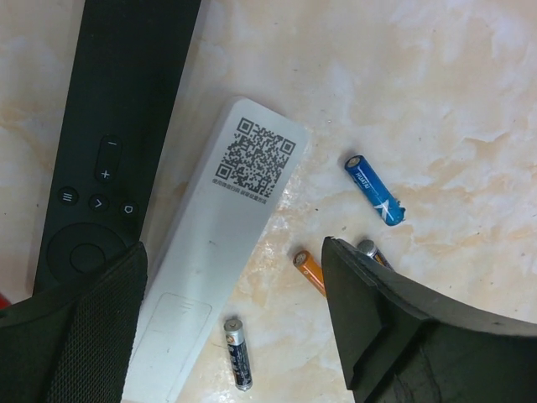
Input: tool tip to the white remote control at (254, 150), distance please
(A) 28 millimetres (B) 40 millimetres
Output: B
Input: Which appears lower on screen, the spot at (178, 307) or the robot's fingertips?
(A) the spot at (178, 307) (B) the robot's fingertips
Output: A
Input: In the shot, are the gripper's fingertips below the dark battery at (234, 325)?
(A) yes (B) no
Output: B
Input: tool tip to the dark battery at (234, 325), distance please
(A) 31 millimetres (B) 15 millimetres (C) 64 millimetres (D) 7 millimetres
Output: C
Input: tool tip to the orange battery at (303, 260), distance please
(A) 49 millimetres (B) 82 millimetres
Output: A
